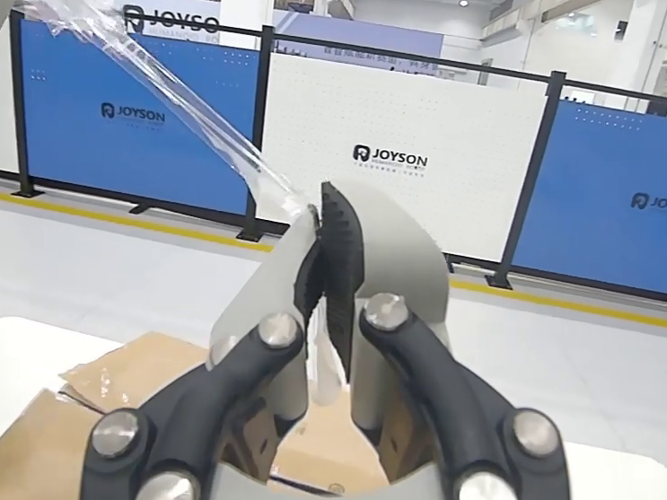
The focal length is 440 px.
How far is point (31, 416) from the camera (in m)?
0.285
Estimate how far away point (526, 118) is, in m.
2.234
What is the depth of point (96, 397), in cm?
31.6
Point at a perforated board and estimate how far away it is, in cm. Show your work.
Position in the image: (326, 113)
Edges: (264, 135), (523, 179)
Size in pixels = √((523 - 264)² + (179 - 135)²) = 263 px
Actual size ≈ 143.1 cm
Distance = focal length × actual size / size in pixels = 440 × 143.1 / 263 = 239.4 cm
